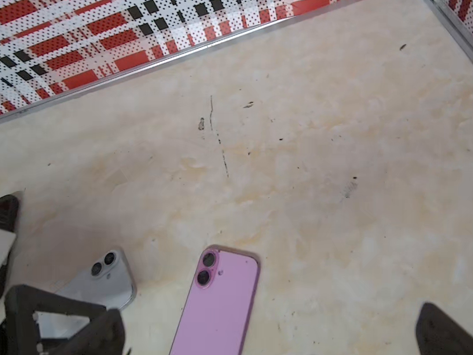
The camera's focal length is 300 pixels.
Query: Along the image's horizontal axis, which side of the purple phone do the jaws fall on?
Result: Right.
Query: Looking at this image, if the gripper moves 8 inches forward, will the fingertips travel beyond the purple phone? (Y/N)
Result: Y.
Query: Considering only up and down in the image, which one takes the gripper away from the purple phone?
Result: Up.
